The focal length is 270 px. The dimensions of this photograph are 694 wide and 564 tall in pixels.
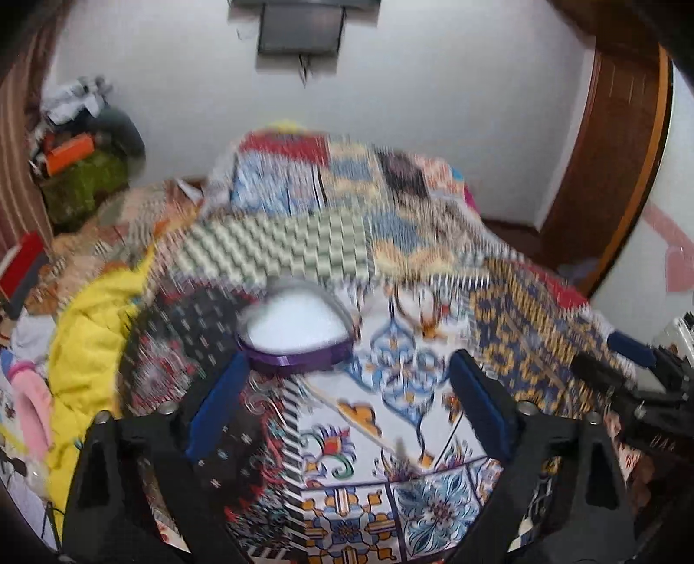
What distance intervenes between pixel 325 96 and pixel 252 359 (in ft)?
4.59

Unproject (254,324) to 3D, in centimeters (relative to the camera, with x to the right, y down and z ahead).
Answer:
(-8.3, 4.0, 22.6)

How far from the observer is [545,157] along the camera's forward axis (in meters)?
1.50

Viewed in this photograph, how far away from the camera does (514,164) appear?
1.54 meters

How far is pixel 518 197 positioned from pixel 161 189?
2.29 m

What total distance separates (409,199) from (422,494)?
2.131ft

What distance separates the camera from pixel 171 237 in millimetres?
347

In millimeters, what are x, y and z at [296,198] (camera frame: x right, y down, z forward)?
(-114, -181, 569)

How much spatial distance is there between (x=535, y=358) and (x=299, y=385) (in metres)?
0.26

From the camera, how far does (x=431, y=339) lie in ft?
0.88

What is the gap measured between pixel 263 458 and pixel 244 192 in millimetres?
474

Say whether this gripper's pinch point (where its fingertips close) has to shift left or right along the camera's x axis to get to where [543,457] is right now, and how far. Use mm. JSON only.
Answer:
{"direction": "right", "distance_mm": 51}

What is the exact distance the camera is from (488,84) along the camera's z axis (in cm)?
113.0

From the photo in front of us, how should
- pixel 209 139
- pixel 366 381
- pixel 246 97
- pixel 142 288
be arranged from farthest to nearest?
pixel 209 139, pixel 246 97, pixel 142 288, pixel 366 381

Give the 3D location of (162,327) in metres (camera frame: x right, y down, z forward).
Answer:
(-0.187, 0.048, 0.218)

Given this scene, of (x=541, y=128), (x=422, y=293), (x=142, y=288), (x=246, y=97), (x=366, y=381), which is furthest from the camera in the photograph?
(x=541, y=128)

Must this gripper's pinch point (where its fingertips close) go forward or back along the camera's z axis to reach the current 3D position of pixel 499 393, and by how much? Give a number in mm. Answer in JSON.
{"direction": "back", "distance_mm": 54}

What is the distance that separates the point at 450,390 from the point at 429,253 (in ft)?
0.63

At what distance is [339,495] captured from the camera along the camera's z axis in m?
0.14

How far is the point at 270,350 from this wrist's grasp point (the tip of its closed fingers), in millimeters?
100

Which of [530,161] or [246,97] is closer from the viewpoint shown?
[246,97]

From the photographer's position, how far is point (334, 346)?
0.21 metres

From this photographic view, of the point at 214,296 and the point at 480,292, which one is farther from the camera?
the point at 480,292

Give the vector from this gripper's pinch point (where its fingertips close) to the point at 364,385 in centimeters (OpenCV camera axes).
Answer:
(1.4, 5.5, 8.3)

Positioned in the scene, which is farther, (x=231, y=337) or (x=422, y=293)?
(x=422, y=293)

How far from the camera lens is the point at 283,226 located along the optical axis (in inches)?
13.52

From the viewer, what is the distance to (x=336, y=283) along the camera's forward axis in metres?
0.29
